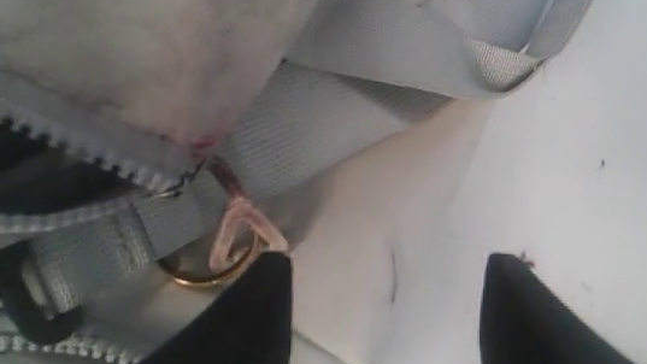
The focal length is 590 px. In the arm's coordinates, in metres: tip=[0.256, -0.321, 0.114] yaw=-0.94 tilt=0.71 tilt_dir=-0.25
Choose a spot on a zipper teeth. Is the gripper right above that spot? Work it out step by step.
Zipper teeth: at (84, 140)
Going straight down, the gripper lands at: (249, 248)
Gap right in the image ≈ -0.053 m
Gap up in the image ≈ 0.030 m
Image right, in the arm's axes = (cos(yaw), sin(yaw)) = (cos(-0.94), sin(-0.94)) = (0.590, -0.808)
Image up, in the arm's axes = (-sin(yaw), cos(yaw)) = (0.808, 0.590)
Move = gap right × image right + gap up × image up = -0.053 × (0.590, -0.808) + 0.030 × (0.808, 0.590) = (-0.007, 0.061) m
Goal = tip + move = (0.256, -0.321) + (-0.007, 0.061) = (0.249, -0.260) m
Length of the move = √((-0.007)² + 0.061²) = 0.061 m
Lined up (within 0.02 m)? 0.061 ≥ 0.02, so no
